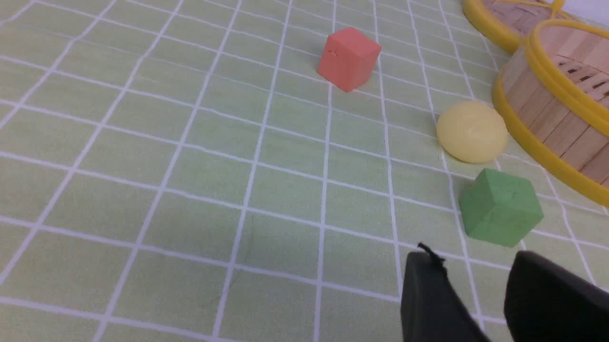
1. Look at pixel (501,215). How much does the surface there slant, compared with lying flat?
88°
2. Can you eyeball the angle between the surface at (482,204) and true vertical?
1°
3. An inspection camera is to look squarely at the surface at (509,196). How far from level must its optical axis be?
87°
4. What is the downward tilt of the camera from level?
43°
